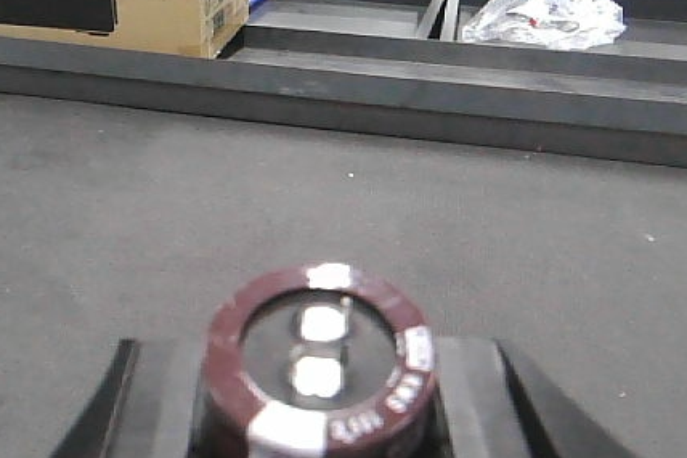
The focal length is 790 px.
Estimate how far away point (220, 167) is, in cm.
86.4
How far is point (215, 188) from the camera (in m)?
0.820
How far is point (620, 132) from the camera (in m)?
0.886
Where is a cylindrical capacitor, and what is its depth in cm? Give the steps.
Pixel: (320, 360)
Opposite edges: (207, 428), (424, 428)
Apparent size = 424 − 207 = 217 px
Actual size ≈ 2.5 cm
Distance from the camera = focal length × actual size / apparent size = 790 × 2.5 / 217 = 9.1 cm
